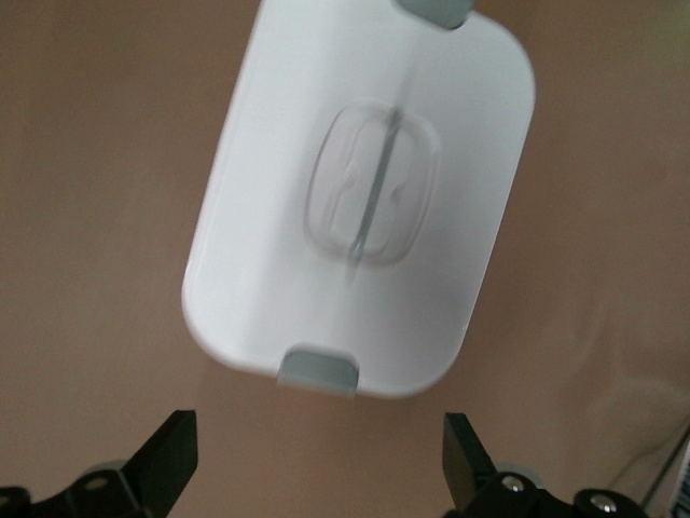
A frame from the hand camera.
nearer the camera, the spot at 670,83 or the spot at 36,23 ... The spot at 36,23
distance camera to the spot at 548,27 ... 0.51m
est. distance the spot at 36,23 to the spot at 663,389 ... 0.90m
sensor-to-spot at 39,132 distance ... 0.40m
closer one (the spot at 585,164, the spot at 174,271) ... The spot at 174,271
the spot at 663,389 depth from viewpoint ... 0.63m
